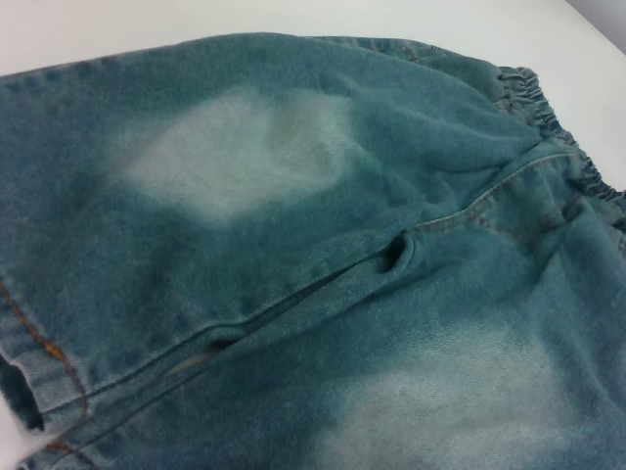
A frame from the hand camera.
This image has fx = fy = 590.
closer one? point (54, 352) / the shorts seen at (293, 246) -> point (54, 352)
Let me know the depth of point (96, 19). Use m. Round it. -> about 0.38 metres
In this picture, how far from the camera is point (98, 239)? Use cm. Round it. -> about 27 centimetres
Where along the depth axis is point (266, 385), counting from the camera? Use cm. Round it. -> about 27 centimetres
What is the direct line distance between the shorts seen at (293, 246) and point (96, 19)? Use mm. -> about 198 millimetres
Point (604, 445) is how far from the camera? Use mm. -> about 329 millimetres
